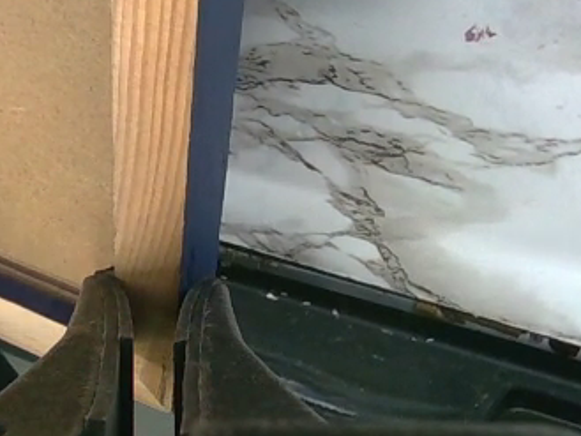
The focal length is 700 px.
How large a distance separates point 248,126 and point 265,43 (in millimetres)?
32

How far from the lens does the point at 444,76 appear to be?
0.195 m

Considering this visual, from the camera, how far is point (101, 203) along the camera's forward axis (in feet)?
0.467

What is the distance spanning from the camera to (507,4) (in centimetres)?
17.6

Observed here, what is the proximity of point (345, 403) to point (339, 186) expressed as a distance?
129 mm

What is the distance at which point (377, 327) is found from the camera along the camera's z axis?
0.281 metres

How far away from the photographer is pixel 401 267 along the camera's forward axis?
25.1 cm

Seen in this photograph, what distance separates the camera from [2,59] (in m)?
0.132

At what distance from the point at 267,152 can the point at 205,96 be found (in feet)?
0.410

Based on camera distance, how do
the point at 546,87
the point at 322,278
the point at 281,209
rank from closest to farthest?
the point at 546,87 < the point at 281,209 < the point at 322,278

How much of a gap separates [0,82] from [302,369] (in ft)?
0.695

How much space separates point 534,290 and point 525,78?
8.1 cm

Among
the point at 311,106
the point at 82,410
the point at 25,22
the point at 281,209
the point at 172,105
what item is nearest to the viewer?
the point at 82,410

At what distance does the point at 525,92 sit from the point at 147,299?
120 millimetres

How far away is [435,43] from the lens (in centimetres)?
18.9

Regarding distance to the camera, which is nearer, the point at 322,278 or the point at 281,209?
the point at 281,209

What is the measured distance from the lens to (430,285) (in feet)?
0.828

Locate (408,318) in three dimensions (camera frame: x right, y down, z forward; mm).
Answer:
(44, 38, 273)

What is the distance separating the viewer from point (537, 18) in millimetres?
177

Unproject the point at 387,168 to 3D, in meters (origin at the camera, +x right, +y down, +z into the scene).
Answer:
(0.030, -0.016, 0.222)

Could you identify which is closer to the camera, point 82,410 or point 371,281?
point 82,410

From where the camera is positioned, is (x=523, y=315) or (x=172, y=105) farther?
(x=523, y=315)

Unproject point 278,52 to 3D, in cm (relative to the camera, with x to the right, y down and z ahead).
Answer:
(-0.4, -4.9, 20.3)
